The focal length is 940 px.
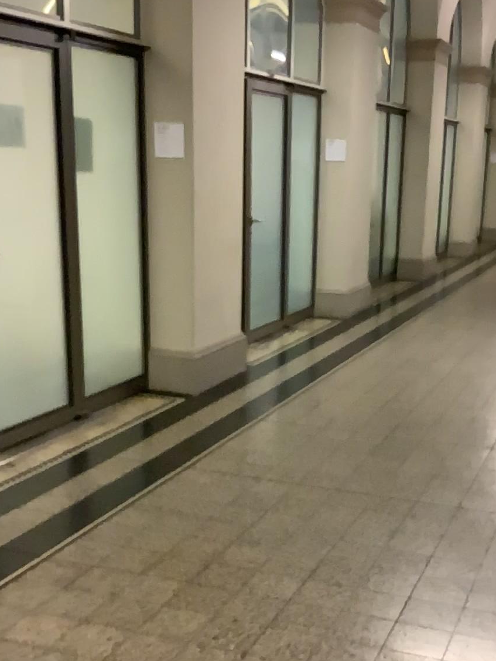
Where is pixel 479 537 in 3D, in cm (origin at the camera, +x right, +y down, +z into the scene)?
(98, 88, 388)

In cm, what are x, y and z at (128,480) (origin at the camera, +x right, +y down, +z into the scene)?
(-57, 72, 452)

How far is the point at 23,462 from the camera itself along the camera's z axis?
4673mm

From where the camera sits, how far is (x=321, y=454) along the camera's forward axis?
16.1 feet

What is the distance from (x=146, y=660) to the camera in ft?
9.59

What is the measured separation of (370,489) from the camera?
14.5 ft

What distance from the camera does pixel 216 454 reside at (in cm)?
490

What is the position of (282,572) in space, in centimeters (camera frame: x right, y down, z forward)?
(13, 93, 356)

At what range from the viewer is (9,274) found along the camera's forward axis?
502cm

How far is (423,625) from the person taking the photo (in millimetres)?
3135

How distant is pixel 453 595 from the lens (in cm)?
336

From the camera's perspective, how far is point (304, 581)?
3486mm
